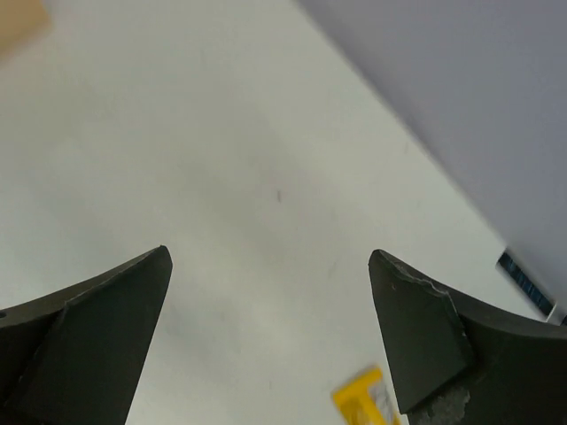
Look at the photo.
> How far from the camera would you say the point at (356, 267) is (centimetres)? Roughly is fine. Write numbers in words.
Forty-three centimetres
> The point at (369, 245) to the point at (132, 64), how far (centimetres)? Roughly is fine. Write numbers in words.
Thirty-six centimetres
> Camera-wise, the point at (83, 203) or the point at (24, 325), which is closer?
The point at (24, 325)
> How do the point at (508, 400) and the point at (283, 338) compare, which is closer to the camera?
The point at (508, 400)
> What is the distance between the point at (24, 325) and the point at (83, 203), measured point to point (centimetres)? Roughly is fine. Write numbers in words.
Thirty-four centimetres
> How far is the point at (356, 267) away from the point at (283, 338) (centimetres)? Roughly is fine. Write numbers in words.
Twelve centimetres
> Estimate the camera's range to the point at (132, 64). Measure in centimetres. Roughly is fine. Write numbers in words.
Forty-one centimetres
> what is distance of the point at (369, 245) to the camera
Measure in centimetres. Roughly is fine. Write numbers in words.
Forty-four centimetres
